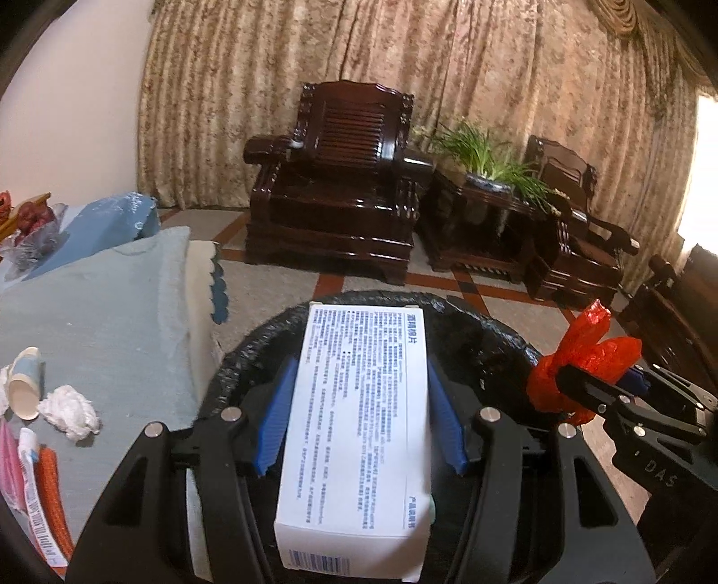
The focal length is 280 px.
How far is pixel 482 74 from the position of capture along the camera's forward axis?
1.305m

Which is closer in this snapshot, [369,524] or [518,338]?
[369,524]

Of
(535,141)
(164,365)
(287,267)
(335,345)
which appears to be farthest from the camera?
(535,141)

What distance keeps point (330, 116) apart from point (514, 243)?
145.4 centimetres

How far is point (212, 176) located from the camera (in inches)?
71.40

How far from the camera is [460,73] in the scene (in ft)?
4.289

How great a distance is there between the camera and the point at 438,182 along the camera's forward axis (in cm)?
168.4

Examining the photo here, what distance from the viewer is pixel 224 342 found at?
0.903 m

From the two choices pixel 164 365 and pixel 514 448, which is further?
pixel 164 365

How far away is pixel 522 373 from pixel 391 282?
42.64 inches

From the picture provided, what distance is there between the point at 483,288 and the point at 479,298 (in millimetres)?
126

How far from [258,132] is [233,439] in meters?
2.149

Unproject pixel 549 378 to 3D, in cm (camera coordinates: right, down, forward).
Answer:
(11.1, 4.9, 13.0)

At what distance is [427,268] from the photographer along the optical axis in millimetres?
1526

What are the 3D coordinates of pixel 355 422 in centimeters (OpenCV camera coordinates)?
(-0.2, 4.8, 9.6)

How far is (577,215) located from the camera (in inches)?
44.87

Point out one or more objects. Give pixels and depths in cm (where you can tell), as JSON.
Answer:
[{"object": "table", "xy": [104, 305]}, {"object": "potted plant", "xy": [484, 152], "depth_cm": 127.2}, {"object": "dark wooden armchair", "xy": [331, 179], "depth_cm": 152.3}, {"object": "crumpled white tissue", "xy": [72, 410]}, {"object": "white printed box", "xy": [359, 426], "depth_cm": 9.5}, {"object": "paper cup", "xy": [24, 382]}]

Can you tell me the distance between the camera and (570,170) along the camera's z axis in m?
1.551
